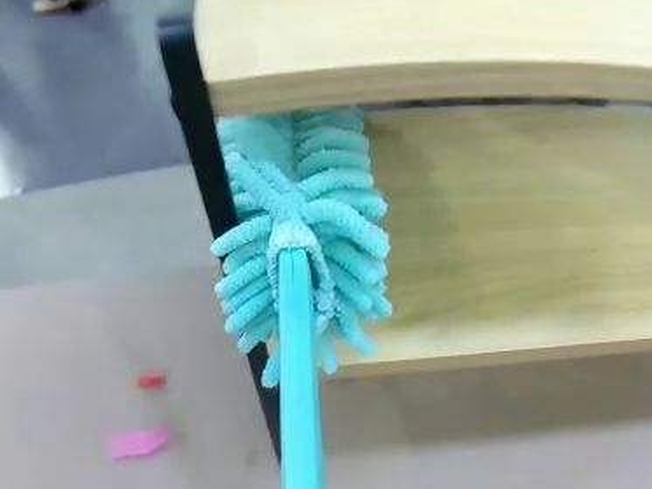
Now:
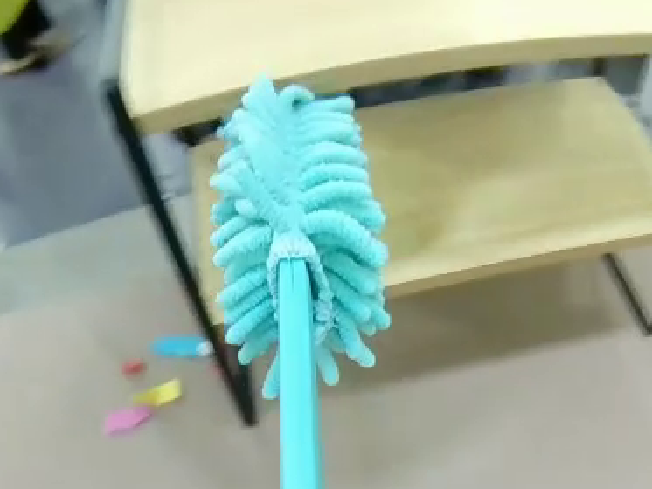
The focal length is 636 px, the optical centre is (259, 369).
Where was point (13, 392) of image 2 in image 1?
[7, 386]
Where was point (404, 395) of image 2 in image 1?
[468, 456]
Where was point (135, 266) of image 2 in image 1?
[156, 227]
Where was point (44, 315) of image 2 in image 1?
[53, 297]
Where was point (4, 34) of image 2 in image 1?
out of view
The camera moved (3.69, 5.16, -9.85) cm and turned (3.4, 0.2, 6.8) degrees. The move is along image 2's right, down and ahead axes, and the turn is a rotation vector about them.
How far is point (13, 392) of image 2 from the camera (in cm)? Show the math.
Match in image 1: (7, 386)
Lens distortion: too large to triangulate
Depth by eye ≈ 65.1 cm
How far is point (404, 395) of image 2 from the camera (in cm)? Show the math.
Match in image 1: (468, 456)
Lens distortion: too large to triangulate
Depth by eye ≈ 56.5 cm
